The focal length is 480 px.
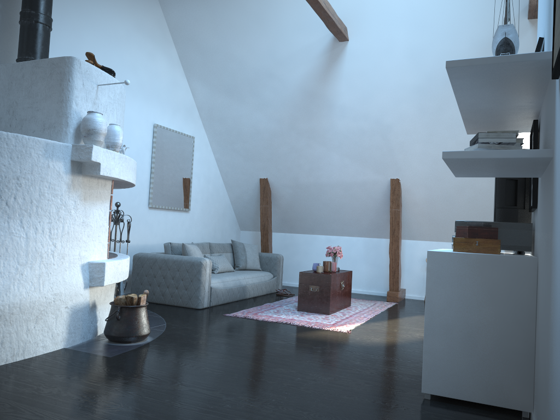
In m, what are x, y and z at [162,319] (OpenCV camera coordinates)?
(-1.24, 1.15, 5.11)

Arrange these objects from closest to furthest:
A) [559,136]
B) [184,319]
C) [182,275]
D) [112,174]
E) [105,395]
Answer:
[559,136] < [105,395] < [112,174] < [184,319] < [182,275]

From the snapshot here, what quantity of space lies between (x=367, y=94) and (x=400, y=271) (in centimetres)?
277

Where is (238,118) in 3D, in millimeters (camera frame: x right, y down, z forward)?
(-662, -1440, 7670)

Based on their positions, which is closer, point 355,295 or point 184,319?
point 184,319

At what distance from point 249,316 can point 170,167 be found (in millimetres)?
2853

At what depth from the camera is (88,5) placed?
575cm

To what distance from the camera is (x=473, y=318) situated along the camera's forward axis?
2.92m

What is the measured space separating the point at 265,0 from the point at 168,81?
187 centimetres

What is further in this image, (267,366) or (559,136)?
(267,366)

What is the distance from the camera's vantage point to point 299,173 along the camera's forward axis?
25.9 ft

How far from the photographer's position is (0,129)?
416 centimetres

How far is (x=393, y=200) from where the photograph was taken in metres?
7.36

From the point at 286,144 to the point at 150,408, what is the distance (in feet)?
18.0

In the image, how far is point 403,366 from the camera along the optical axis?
12.3ft

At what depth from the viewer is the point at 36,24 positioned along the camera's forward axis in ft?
15.1

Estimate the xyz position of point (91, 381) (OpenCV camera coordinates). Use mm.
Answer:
(-1169, 1064, 3000)

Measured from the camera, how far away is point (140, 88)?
6.62 metres

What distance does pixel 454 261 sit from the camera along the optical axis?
118 inches

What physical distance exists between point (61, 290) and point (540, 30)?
3956 mm

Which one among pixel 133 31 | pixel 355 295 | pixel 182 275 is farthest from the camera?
pixel 355 295

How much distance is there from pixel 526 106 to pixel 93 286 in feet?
11.6

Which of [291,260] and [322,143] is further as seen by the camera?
[291,260]
